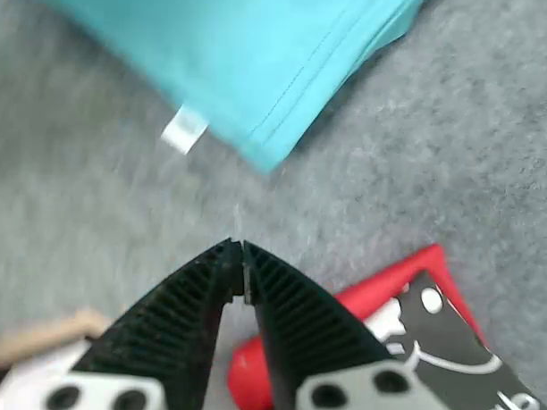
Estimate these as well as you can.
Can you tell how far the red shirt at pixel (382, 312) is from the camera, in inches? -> Approximately 8.6 in
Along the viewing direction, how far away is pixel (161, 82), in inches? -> Approximately 7.6 in
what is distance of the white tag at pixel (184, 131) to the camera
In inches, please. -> Approximately 8.0 in
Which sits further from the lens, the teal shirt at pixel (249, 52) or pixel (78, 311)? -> Pixel (78, 311)
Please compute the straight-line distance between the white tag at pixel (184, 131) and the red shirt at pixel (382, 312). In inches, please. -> Approximately 5.5 in
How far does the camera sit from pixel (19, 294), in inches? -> Approximately 8.9 in
